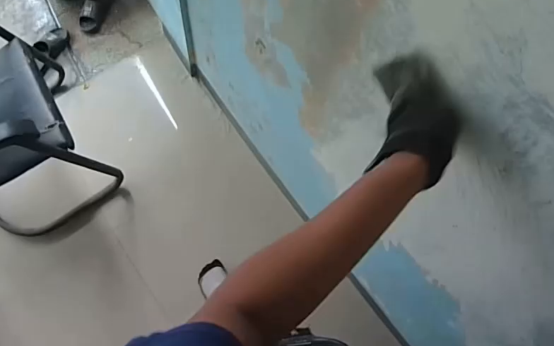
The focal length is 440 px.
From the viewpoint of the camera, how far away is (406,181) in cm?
40.5

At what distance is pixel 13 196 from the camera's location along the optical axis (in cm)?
145.9

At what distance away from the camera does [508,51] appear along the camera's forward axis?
1.201ft

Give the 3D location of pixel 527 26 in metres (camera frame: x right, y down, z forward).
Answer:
(0.224, -0.126, 0.326)

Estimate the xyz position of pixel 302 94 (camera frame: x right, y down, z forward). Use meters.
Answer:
(0.051, -0.162, 0.888)

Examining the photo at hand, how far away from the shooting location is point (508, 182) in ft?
1.58

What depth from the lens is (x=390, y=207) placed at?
415mm

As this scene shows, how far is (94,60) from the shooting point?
1662 mm

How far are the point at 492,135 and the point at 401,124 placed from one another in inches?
4.75

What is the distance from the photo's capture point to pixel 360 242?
0.42 metres

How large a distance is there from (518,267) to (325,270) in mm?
341

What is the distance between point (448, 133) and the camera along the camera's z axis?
423 mm

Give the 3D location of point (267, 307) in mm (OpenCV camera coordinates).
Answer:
(-10, 124, 387)

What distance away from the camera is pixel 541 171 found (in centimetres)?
41.8
